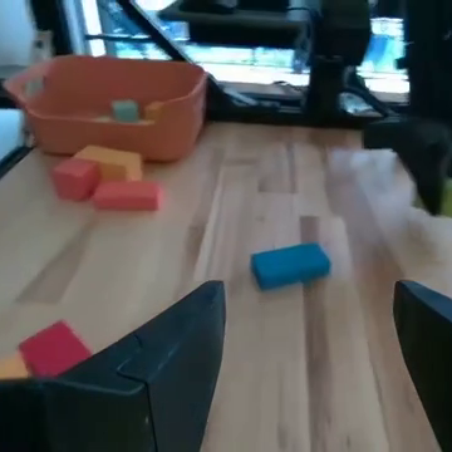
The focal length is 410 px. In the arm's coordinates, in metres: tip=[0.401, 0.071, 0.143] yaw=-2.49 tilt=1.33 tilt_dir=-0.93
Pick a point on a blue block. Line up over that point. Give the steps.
Blue block: pixel (295, 264)
Spot straight below the gripper: below the picture
Error right in the picture ≈ 0.011 m
Error up in the picture ≈ 0.173 m
Picture right, in the arm's axes = (cos(yaw), sin(yaw)) = (cos(-2.49), sin(-2.49)) = (-0.795, -0.606)
Picture up, in the arm's axes = (-sin(yaw), cos(yaw)) = (0.606, -0.795)
Move = error right * picture right + error up * picture up = 0.011 * (-0.795, -0.606) + 0.173 * (0.606, -0.795) = (0.096, -0.144) m
Goal = tip + move = (0.401, 0.071) + (0.096, -0.144) = (0.497, -0.073) m
Distance to move = sqrt(0.096^2 + (-0.144)^2) = 0.173 m
Lined up already (within 0.02 m)? 0.173 >= 0.02, so no
